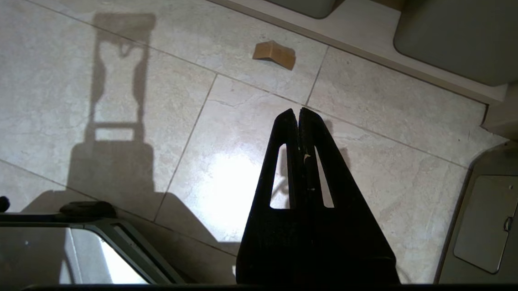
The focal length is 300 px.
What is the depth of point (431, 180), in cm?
59.8
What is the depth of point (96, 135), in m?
0.60
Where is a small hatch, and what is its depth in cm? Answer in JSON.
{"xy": [488, 222], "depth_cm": 49.2}
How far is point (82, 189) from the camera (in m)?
0.59
